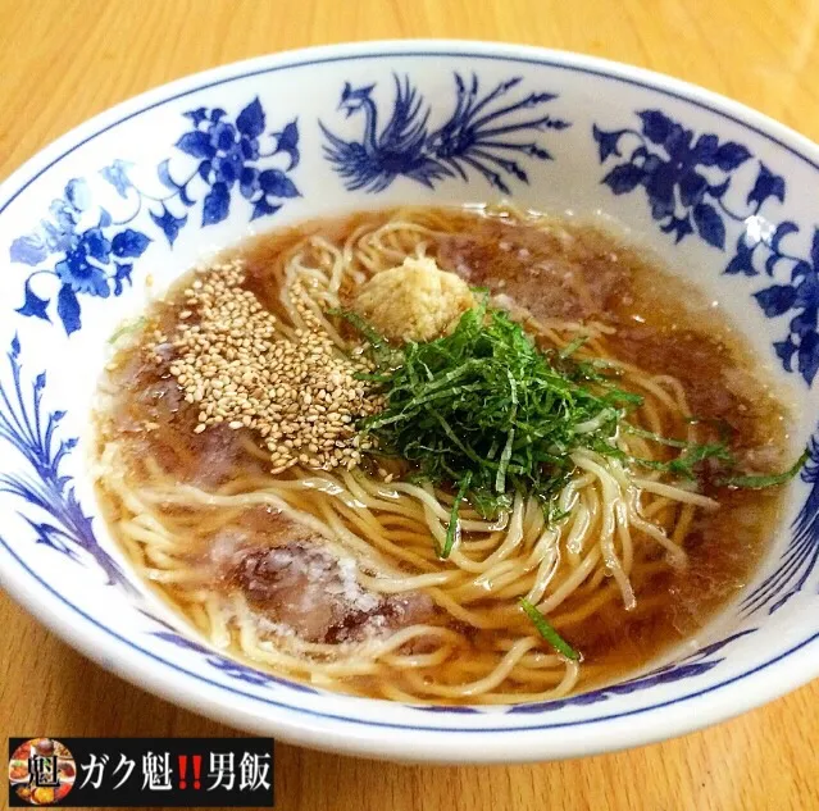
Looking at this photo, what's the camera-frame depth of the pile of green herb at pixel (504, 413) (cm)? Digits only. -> 26.9
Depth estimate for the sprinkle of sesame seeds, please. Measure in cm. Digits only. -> 29.8
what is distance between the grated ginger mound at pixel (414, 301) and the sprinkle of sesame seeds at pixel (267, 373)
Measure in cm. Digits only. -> 3.9
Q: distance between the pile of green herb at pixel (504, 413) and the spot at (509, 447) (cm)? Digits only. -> 0.8
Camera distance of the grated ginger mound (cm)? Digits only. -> 29.8
